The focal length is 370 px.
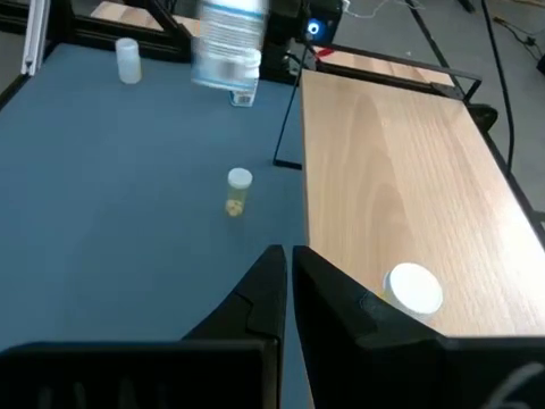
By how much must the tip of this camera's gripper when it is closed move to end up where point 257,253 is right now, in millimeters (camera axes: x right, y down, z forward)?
(-25, 38, 307)

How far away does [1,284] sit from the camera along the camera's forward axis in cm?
33.3

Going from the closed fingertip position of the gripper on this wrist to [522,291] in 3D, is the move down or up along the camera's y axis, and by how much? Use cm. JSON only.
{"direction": "down", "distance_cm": 4.4}

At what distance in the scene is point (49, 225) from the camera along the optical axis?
0.38m

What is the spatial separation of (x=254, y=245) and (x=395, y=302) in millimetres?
264

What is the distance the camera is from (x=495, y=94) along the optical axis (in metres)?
2.60

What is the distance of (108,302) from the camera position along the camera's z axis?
344mm

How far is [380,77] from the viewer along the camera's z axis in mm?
712

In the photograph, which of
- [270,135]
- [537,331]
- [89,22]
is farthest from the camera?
[89,22]

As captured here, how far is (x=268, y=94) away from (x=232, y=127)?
118 mm

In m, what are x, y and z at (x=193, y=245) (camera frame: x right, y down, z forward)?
(-0.087, 0.045, 0.405)

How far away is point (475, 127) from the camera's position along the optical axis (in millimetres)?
402

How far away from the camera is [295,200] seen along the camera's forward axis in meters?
0.48

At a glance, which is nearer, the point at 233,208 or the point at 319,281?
the point at 319,281

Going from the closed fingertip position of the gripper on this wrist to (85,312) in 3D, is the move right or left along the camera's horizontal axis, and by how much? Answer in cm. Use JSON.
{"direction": "left", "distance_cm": 17.9}

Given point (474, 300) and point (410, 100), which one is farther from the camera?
point (410, 100)

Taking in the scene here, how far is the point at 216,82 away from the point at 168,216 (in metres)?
0.20

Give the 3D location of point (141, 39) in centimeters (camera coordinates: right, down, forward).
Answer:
(-23.1, -29.1, 63.6)

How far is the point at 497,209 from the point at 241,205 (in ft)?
0.84

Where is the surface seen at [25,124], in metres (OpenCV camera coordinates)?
(-0.325, -0.105, 0.471)

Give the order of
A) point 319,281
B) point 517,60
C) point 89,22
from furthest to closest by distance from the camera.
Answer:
point 517,60 > point 89,22 > point 319,281

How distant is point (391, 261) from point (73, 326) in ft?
0.91

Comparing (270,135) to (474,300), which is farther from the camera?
(270,135)

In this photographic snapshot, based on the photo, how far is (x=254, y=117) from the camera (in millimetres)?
579

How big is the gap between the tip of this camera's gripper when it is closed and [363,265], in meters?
0.15

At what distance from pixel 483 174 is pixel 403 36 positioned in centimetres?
318.6

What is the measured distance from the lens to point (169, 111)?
1.795 feet
